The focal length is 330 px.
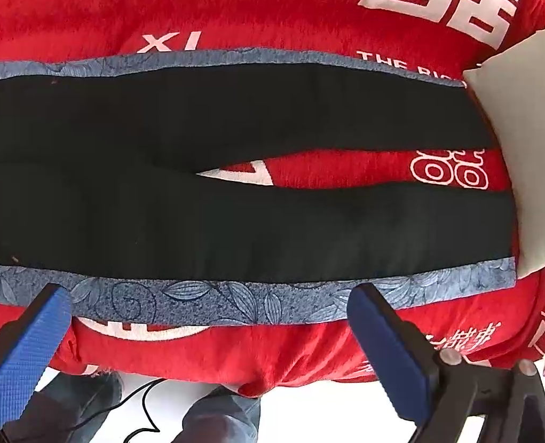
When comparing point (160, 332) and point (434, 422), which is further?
point (160, 332)

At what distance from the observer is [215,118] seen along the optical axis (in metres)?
0.389

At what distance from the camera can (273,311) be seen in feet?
1.120

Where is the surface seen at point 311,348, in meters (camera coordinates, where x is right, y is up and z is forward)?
(0.050, -0.148, 0.367)

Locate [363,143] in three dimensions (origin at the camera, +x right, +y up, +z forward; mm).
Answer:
(123, 99, 416)

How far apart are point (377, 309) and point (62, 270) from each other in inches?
13.59

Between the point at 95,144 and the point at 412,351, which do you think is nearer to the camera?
the point at 412,351

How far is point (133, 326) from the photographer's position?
1.117 ft

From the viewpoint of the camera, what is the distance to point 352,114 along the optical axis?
0.425m

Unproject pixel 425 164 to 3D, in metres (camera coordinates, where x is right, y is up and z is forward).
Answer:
(0.223, 0.075, 0.431)

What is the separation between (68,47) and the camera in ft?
1.323

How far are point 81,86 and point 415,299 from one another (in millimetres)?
527

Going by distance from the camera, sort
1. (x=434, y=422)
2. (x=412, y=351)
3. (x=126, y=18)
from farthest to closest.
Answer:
(x=126, y=18), (x=412, y=351), (x=434, y=422)

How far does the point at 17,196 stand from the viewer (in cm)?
31.3

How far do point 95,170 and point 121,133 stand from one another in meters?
0.058

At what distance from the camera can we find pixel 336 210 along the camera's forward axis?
0.368 metres

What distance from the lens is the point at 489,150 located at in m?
0.471

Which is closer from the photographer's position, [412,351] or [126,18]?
[412,351]

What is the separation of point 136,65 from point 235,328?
1.237ft

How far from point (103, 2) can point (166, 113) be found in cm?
23.1

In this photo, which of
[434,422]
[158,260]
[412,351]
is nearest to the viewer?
[434,422]

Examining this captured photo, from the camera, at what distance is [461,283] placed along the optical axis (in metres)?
0.396

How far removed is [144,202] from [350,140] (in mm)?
267
